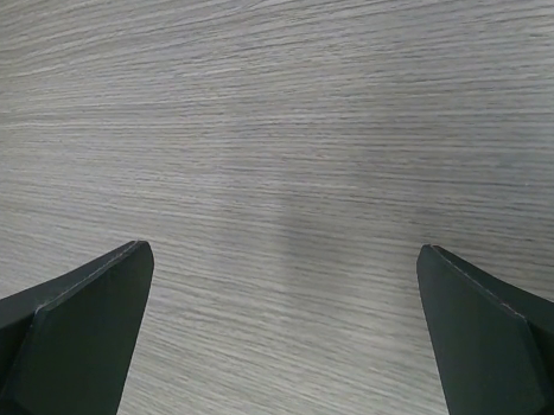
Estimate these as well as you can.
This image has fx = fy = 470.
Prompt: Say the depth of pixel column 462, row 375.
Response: 11 cm, roughly.

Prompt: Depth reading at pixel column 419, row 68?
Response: 17 cm.

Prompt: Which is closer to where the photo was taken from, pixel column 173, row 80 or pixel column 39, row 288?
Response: Pixel column 39, row 288, by the look of it.

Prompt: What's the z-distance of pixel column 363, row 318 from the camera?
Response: 19 cm.

